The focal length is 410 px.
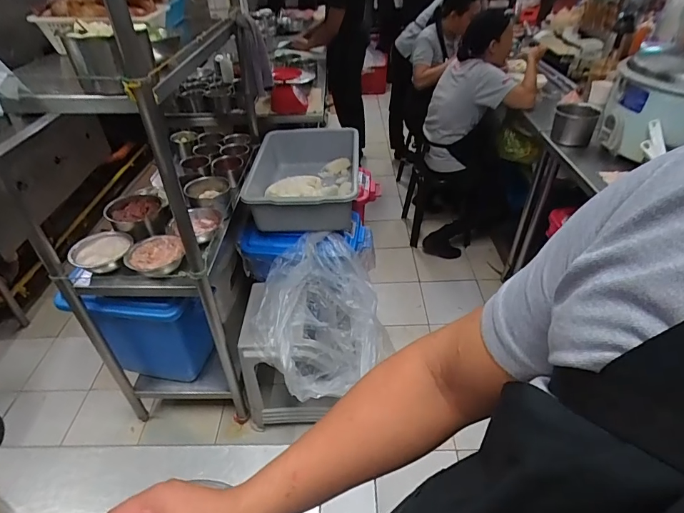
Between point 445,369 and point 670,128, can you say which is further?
point 670,128

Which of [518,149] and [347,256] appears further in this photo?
[518,149]

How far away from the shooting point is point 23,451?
698 millimetres

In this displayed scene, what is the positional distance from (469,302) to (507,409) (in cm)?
192.3

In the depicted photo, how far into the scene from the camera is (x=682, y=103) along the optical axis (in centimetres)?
111.4

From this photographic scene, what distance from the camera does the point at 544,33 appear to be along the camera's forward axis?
2.023 m

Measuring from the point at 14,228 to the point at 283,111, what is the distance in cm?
134.3

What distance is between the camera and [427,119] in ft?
6.624

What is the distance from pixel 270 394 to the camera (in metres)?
1.746

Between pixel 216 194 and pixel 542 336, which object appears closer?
pixel 542 336

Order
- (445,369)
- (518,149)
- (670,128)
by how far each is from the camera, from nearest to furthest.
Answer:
(445,369), (670,128), (518,149)

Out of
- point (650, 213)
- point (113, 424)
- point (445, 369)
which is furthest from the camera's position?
point (113, 424)

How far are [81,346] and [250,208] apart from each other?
1.183m

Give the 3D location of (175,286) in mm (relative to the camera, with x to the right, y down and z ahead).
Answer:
(-487, 87, 1205)

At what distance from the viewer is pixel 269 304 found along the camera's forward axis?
145.4 cm

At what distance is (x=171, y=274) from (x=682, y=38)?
1.987 metres

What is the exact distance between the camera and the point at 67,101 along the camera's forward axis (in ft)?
2.863

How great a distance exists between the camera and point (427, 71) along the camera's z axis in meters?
2.235

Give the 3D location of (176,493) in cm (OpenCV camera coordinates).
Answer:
(-16.4, 23.5, 40.7)

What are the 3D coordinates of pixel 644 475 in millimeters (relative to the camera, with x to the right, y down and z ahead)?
(126, 91, 171)

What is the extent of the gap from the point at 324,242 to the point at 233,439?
0.854 m

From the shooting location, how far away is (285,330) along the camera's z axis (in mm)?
1377

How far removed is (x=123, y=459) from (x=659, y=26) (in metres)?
2.151
